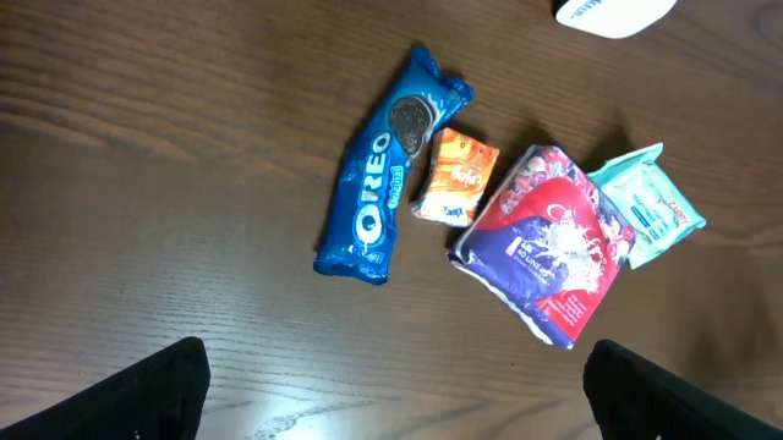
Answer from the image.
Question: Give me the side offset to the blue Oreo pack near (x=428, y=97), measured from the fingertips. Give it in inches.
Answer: Right by 1.0 in

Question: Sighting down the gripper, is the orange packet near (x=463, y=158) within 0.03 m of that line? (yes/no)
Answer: No

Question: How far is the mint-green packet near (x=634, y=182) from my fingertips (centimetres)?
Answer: 34.4 cm

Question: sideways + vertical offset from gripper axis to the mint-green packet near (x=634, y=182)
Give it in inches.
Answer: Right by 8.5 in / down by 2.1 in

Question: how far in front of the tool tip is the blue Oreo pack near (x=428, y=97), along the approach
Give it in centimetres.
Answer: 24.7 cm

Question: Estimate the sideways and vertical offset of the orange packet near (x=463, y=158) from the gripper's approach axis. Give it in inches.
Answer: Right by 2.1 in / down by 0.9 in

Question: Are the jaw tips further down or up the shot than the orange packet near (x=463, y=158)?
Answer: Down

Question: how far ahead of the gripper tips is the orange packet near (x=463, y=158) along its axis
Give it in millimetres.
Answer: 235 mm

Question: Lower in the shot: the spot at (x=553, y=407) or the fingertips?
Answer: The spot at (x=553, y=407)

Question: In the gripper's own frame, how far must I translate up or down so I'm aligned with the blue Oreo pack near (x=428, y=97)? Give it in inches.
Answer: Up by 0.9 in

